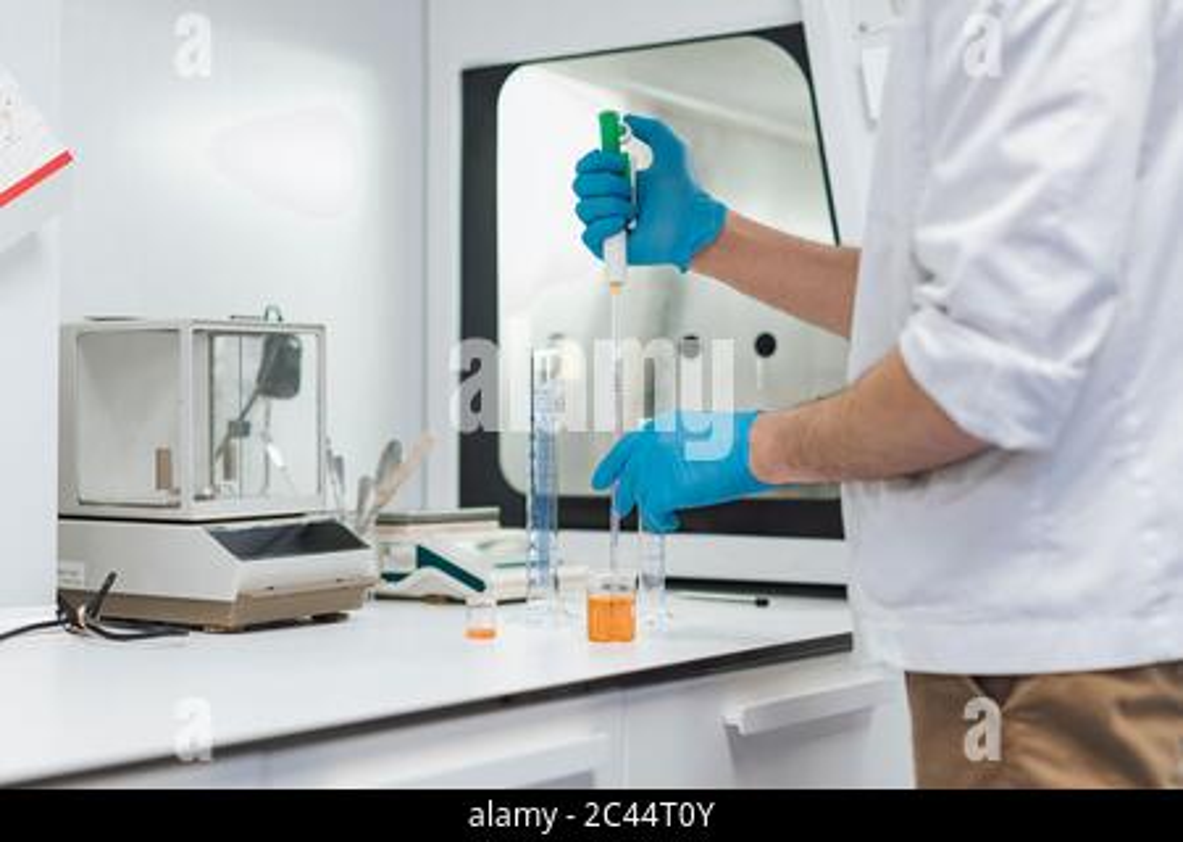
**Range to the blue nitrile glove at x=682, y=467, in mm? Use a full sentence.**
Looking through the camera, the blue nitrile glove at x=682, y=467 is about 2290 mm away.

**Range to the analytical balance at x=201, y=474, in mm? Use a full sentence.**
Looking through the camera, the analytical balance at x=201, y=474 is about 2521 mm away.

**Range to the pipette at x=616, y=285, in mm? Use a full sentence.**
Looking through the camera, the pipette at x=616, y=285 is about 2435 mm away.

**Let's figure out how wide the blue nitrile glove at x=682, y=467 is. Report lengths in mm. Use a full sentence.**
A gripper closing on the blue nitrile glove at x=682, y=467 needs an opening of about 90 mm.

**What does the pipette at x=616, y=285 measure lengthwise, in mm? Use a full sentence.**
The maximum extent of the pipette at x=616, y=285 is roughly 467 mm.

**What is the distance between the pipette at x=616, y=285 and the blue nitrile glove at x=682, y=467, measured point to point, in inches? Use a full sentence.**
The Euclidean distance from the pipette at x=616, y=285 to the blue nitrile glove at x=682, y=467 measures 9.5 in.

